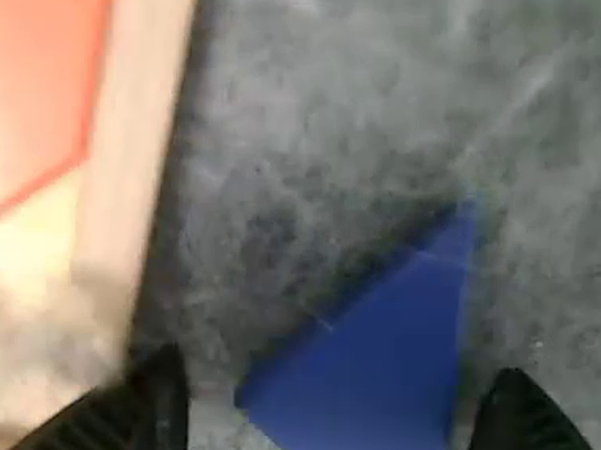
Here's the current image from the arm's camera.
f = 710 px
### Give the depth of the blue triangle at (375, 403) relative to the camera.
4.7 inches

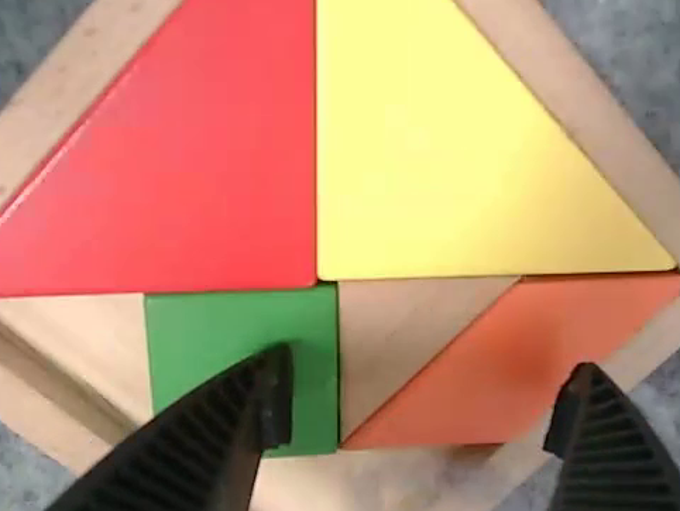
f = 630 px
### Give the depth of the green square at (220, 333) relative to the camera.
4.6 inches

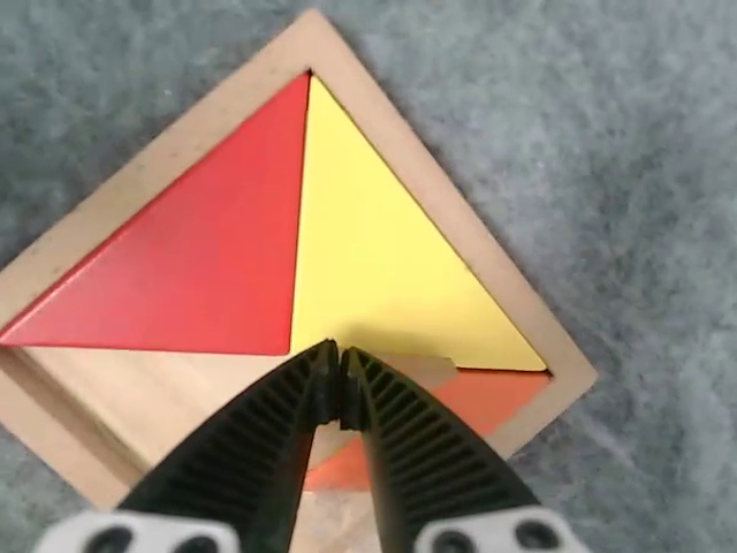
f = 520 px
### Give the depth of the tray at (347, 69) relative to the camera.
4.8 inches

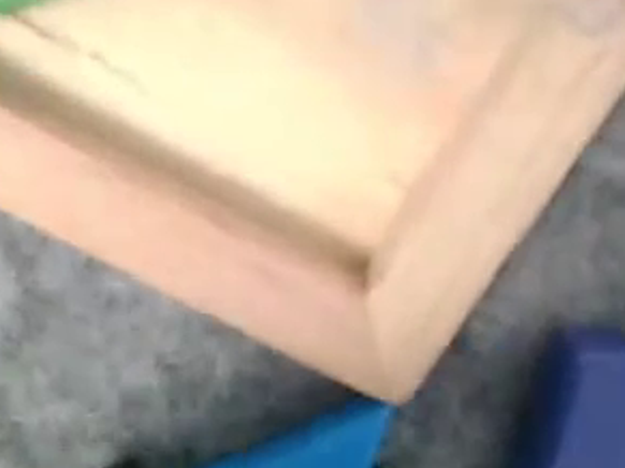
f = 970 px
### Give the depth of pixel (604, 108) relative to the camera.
3.8 inches

